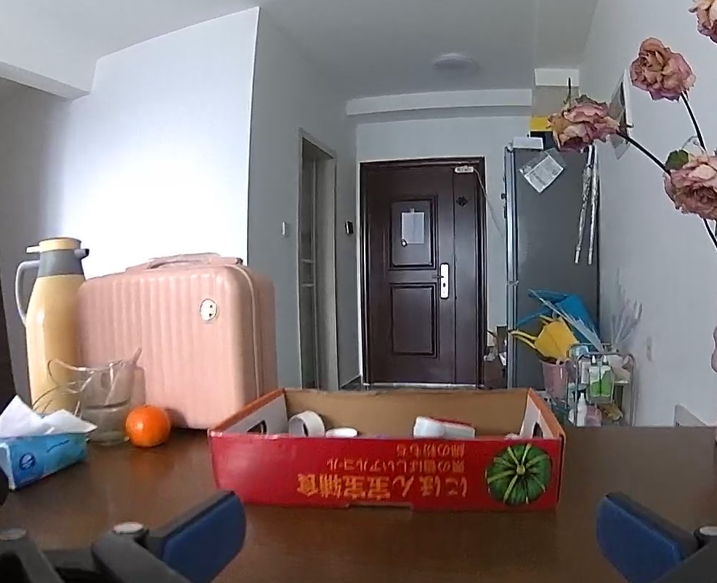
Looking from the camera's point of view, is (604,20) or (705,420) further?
(604,20)

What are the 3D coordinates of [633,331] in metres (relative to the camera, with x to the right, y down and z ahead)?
(1.151, 0.146, 2.064)

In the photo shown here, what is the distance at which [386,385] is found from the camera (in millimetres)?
5025

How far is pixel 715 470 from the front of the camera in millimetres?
483

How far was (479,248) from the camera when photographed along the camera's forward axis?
4.843 meters

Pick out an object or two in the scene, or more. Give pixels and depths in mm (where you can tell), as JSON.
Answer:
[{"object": "white cap", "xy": [340, 431]}, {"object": "red cardboard box", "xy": [386, 473], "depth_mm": 453}, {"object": "white tape roll", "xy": [306, 424]}]

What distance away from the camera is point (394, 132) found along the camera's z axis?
5002mm

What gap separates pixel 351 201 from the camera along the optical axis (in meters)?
4.915

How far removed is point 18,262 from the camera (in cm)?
358.1

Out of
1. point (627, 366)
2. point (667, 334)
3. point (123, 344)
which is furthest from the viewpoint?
point (627, 366)

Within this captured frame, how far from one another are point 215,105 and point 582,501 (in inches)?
124.75

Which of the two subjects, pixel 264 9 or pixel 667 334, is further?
pixel 264 9

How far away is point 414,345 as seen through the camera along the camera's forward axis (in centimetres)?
501.8

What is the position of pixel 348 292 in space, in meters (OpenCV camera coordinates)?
(-0.091, 0.009, 4.828)

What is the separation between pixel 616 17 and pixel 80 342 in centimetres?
255.1

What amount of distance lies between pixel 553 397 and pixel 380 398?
7.335 feet

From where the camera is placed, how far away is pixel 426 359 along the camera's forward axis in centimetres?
499.2

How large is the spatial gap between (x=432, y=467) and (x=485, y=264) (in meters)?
4.530
